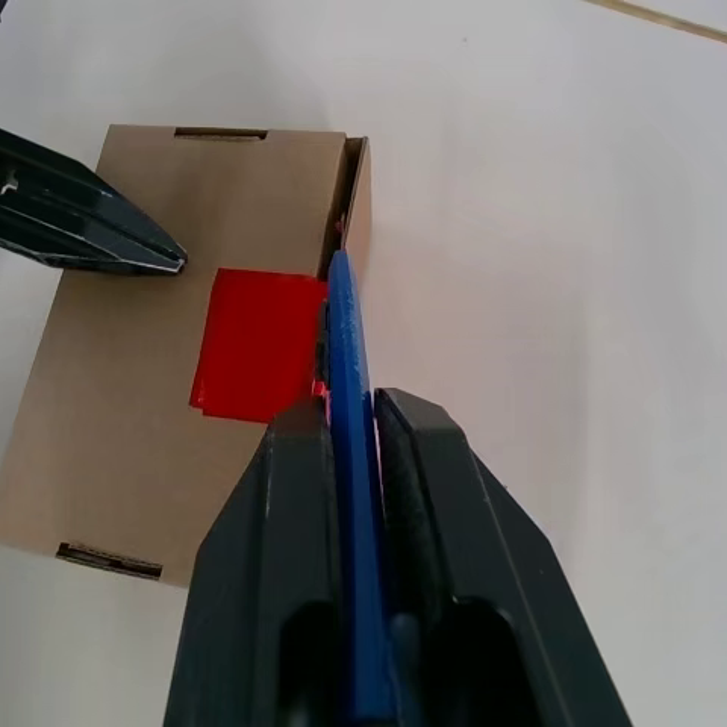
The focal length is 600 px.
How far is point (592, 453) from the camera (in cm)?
20.3
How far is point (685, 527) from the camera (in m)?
0.192
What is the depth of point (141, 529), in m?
0.158
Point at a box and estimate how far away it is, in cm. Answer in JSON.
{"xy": [115, 480], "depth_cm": 16.3}
